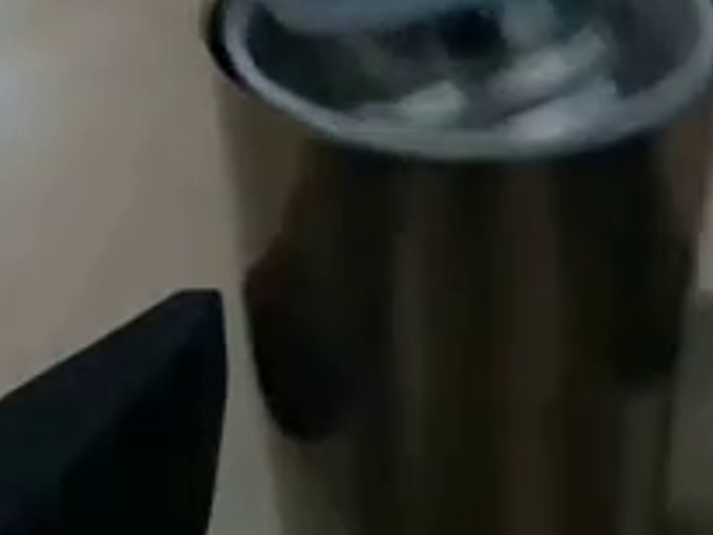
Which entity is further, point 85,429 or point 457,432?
point 457,432

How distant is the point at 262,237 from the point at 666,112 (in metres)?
0.04

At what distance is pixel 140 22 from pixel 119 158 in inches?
2.32

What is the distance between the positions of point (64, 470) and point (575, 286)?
4.3 cm

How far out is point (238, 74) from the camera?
9.0 cm

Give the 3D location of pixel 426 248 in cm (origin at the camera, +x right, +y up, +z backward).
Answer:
(0.5, 0.2, -8.6)

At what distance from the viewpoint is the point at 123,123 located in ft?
0.74

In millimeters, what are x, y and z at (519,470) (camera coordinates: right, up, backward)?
(15, -18, -103)

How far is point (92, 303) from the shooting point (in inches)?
7.11

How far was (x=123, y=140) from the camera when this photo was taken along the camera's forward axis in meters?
0.22

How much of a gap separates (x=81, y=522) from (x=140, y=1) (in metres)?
0.21

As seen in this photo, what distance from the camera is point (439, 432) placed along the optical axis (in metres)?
0.10

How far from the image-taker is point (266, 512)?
5.67 inches

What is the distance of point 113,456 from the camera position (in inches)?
3.05

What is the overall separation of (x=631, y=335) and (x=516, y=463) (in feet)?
0.05

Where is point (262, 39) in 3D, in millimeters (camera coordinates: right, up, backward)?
(-8, 19, -92)

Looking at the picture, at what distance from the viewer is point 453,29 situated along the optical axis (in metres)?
0.09

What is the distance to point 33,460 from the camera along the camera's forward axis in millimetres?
73

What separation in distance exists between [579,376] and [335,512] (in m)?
0.03
